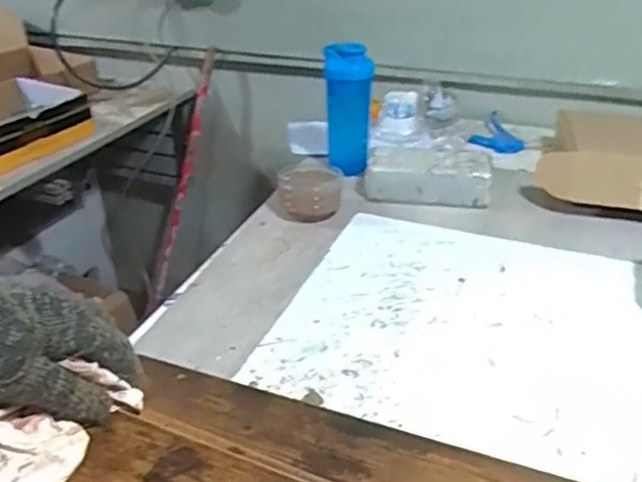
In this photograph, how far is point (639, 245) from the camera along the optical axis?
956mm

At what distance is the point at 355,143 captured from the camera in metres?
1.15

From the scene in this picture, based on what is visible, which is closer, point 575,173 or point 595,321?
point 595,321

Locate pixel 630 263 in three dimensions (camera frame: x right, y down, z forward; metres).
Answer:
(0.443, 0.031, 0.914)

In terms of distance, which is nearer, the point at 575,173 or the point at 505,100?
the point at 575,173

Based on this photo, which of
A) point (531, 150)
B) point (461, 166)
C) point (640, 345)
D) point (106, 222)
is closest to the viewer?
point (640, 345)

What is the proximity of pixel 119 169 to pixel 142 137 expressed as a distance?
171 millimetres

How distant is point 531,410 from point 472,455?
10.2cm

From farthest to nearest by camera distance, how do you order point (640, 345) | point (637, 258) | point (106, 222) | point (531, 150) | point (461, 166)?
point (106, 222) > point (531, 150) > point (461, 166) > point (637, 258) > point (640, 345)

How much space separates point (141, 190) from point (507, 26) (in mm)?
1150

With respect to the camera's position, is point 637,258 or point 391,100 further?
point 391,100

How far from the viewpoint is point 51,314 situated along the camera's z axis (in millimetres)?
357

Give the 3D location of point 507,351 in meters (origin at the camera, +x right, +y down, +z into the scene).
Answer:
(0.218, 0.130, 0.747)

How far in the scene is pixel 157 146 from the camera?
1.75 m

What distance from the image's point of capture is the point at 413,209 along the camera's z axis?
1076 mm

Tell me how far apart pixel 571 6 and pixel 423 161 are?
0.78 m

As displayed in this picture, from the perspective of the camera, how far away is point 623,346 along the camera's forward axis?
75.4cm

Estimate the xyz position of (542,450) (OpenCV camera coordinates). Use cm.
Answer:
(21.5, 20.3, 62.1)

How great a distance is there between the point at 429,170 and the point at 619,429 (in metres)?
0.54

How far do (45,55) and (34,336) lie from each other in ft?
5.92

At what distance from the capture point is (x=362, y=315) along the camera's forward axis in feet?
2.65

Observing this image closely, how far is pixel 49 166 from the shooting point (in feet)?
4.50

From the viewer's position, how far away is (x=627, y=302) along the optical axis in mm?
830
